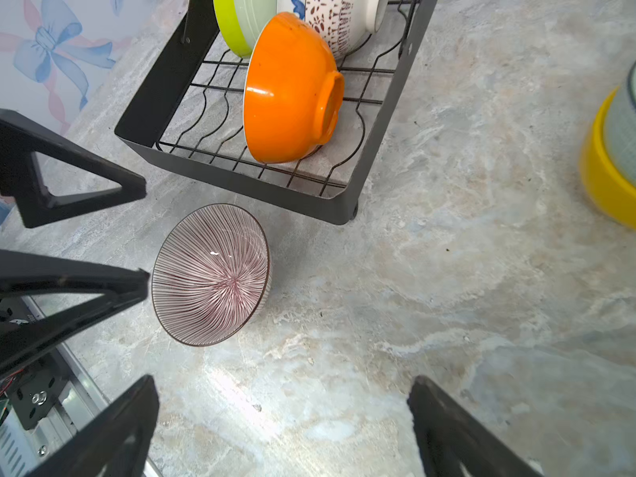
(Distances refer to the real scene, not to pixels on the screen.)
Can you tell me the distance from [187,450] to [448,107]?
396 millimetres

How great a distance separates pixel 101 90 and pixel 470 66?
605mm

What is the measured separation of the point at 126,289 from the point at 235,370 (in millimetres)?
158

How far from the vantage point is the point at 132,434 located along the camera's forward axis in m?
0.069

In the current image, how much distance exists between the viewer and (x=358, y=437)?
0.695 ft

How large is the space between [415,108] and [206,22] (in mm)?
298

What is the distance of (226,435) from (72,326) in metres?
0.176

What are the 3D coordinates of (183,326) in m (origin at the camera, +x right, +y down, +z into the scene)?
(-0.121, 0.073, 0.226)

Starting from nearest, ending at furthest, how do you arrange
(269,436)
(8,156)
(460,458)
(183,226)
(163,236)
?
(460,458) < (8,156) < (269,436) < (183,226) < (163,236)

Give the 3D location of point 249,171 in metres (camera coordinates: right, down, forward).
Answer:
(-0.087, -0.077, 0.322)

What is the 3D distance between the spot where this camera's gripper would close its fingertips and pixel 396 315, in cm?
15.9

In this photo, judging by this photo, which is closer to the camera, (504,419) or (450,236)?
(504,419)

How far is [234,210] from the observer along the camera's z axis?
0.801 feet

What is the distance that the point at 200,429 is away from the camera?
236mm

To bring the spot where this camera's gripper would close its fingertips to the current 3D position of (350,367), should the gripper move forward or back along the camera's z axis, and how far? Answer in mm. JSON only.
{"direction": "forward", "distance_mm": 134}

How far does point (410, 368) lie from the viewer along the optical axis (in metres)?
0.220

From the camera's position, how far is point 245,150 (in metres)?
0.325

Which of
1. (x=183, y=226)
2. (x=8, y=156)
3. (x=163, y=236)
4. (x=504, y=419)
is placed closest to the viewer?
(x=8, y=156)

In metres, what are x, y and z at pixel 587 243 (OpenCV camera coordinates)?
(0.198, 0.003, 0.225)

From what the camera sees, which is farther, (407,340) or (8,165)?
(407,340)

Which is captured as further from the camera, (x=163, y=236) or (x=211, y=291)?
(x=163, y=236)

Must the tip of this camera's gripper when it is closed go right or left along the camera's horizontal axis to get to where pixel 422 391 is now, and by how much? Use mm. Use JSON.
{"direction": "right", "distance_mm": 46}

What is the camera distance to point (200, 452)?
22.9 centimetres

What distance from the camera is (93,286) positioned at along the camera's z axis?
0.354 feet

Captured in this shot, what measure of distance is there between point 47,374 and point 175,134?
0.326m

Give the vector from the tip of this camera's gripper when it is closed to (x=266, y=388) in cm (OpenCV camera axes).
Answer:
(-3.6, 7.5, 14.2)

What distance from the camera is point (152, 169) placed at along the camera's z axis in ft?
1.188
